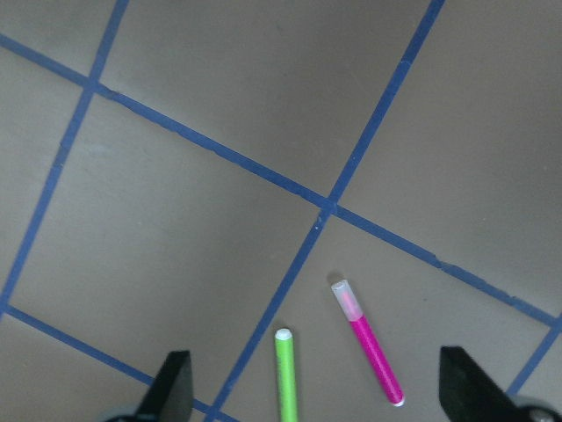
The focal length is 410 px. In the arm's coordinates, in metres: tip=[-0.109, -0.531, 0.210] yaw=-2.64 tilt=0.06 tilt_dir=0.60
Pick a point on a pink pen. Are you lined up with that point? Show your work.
Pink pen: pixel (342, 290)
Where the gripper would land: (310, 246)
Error right in the picture ≈ 0.029 m
Error up in the picture ≈ -0.039 m
Picture right, in the arm's axes = (cos(yaw), sin(yaw)) = (cos(-2.64), sin(-2.64)) = (-0.877, -0.481)
Picture up, in the arm's axes = (-sin(yaw), cos(yaw)) = (0.481, -0.877)
Move = error right * picture right + error up * picture up = 0.029 * (-0.877, -0.481) + (-0.039) * (0.481, -0.877) = (-0.044, 0.020) m
Target = tip + move = (-0.109, -0.531) + (-0.044, 0.020) = (-0.153, -0.511) m
Distance to move = sqrt((-0.044)^2 + 0.020^2) = 0.048 m
Lined up (within 0.02 m)? 0.048 >= 0.02, so no
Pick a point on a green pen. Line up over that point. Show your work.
Green pen: pixel (284, 336)
Where the gripper would land: (310, 246)
Error right in the picture ≈ -0.025 m
Error up in the picture ≈ -0.082 m
Picture right, in the arm's axes = (cos(yaw), sin(yaw)) = (cos(-2.64), sin(-2.64)) = (-0.877, -0.481)
Picture up, in the arm's axes = (-sin(yaw), cos(yaw)) = (0.481, -0.877)
Move = error right * picture right + error up * picture up = -0.025 * (-0.877, -0.481) + (-0.082) * (0.481, -0.877) = (-0.018, 0.084) m
Target = tip + move = (-0.109, -0.531) + (-0.018, 0.084) = (-0.127, -0.447) m
Distance to move = sqrt((-0.018)^2 + 0.084^2) = 0.086 m
Lined up already (within 0.02 m)? 0.086 >= 0.02, so no
